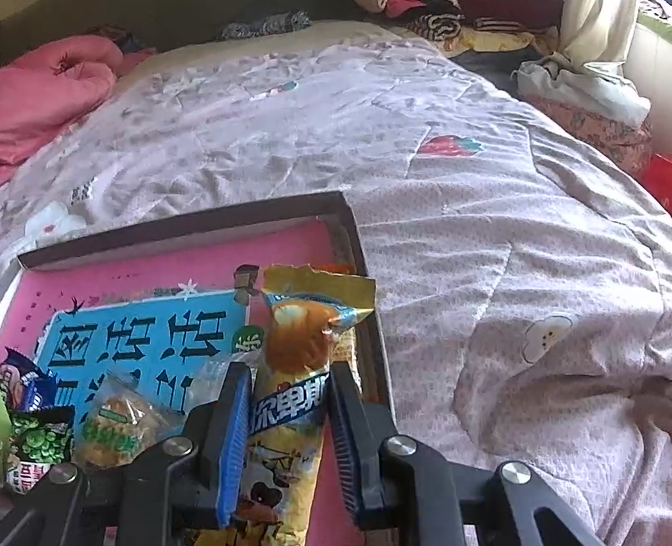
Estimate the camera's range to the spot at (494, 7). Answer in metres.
1.248
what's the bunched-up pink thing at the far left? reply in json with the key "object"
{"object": "pink blanket or bedding"}
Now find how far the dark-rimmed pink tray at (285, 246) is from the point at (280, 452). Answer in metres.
0.176
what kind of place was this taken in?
it looks like a bedroom, with a bed covered by a pale quilted spread and folded fabrics piled at the back.
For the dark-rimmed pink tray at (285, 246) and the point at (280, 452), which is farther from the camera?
dark-rimmed pink tray
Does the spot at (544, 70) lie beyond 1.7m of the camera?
Nope.
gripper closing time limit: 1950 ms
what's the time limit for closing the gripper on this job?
1950 ms
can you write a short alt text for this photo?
a black gripper reaches for a long shiny snack packet in a shallow box of wrapped treats.
